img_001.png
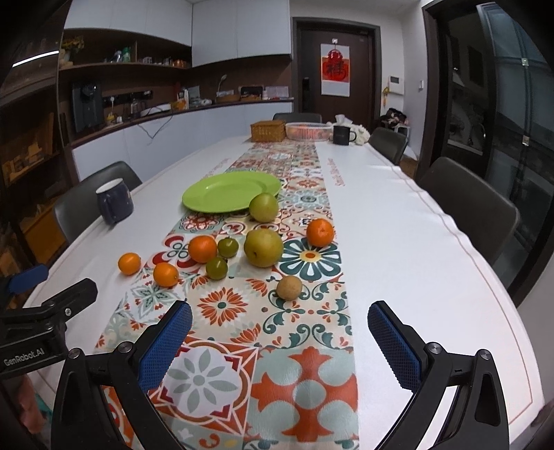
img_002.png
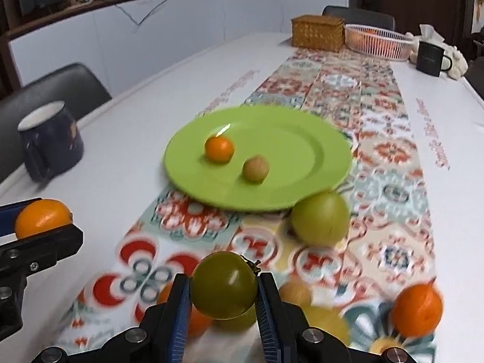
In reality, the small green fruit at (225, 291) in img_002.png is 27 mm wide.
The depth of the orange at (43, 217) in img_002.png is 133 mm.
